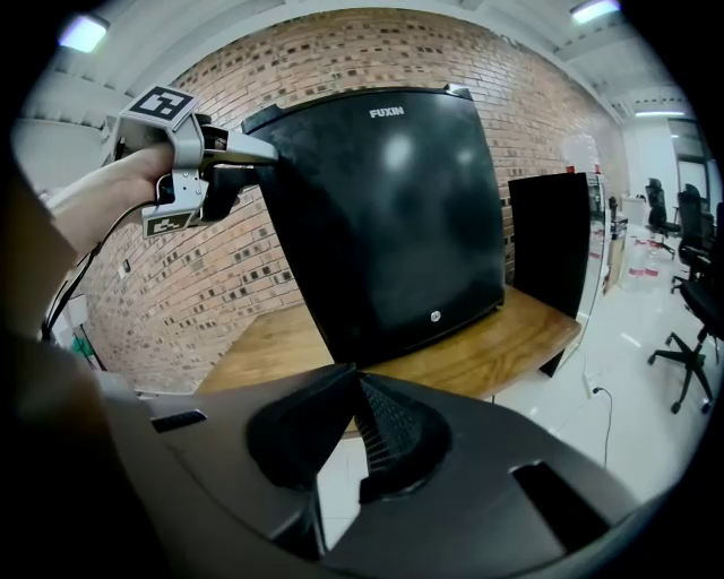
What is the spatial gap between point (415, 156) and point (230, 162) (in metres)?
0.249

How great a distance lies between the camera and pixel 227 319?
892 millimetres

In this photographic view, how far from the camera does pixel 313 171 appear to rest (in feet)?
0.677

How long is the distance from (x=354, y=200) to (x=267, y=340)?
56.2 centimetres

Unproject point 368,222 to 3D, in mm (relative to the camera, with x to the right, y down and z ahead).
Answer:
(14, -85, 237)

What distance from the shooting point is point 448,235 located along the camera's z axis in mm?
259

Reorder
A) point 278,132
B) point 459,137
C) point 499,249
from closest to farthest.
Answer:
point 278,132
point 459,137
point 499,249

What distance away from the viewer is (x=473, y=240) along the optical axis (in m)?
0.270

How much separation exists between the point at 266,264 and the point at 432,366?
2.766 feet

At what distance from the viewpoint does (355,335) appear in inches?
11.51

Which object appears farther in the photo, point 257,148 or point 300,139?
point 300,139

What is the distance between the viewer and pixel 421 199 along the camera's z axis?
9.25 inches

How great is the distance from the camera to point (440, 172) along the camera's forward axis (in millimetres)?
226

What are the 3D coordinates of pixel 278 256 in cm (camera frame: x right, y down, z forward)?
(-39.8, -12.8, 80.5)

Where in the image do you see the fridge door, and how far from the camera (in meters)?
[385,215], 0.236 meters

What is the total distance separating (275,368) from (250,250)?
0.635 m

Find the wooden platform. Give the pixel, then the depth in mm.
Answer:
(498, 334), 289 mm

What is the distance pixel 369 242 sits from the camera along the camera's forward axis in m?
0.246

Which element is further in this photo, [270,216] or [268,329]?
[268,329]
